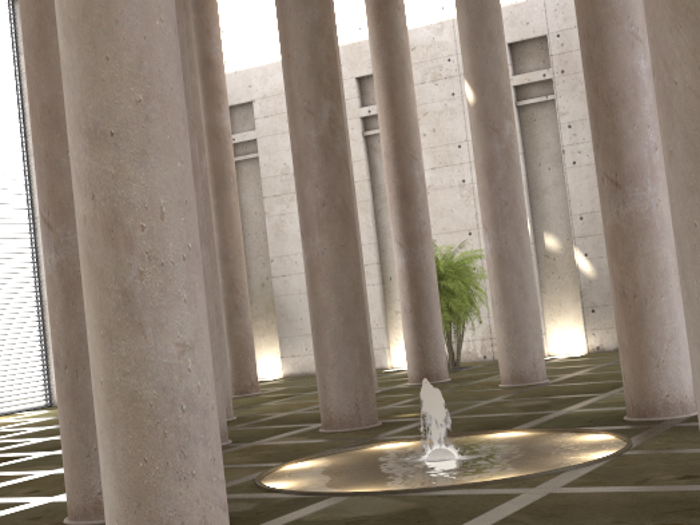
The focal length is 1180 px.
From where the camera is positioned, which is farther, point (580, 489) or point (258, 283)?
point (258, 283)

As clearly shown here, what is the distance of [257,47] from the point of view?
31.2 m

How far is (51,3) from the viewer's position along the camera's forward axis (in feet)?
36.1

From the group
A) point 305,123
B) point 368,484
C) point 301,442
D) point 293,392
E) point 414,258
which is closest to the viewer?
point 368,484

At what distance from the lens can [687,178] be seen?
27.1ft

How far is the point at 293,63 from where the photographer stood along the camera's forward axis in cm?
1656

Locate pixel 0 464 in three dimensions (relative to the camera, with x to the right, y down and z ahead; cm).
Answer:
(-501, 289, 1706)

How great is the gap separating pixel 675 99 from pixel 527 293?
12.3 m

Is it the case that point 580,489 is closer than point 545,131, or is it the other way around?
point 580,489

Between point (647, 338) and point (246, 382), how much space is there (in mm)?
13363

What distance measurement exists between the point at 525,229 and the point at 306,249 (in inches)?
216

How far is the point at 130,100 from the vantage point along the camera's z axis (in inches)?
298

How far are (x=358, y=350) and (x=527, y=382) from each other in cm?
499

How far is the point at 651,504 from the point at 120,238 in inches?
172

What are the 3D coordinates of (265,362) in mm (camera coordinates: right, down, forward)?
(-2259, 2661, 31620)

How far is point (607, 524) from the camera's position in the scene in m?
8.32

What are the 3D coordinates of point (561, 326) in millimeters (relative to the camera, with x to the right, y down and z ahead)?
(4881, 1473, 27421)

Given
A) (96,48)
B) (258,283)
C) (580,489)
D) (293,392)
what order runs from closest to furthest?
(96,48) < (580,489) < (293,392) < (258,283)

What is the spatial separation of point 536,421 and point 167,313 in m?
8.32

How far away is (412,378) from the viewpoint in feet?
76.9

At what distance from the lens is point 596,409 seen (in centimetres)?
1550

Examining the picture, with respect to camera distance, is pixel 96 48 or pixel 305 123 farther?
pixel 305 123

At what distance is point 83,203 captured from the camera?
7647mm
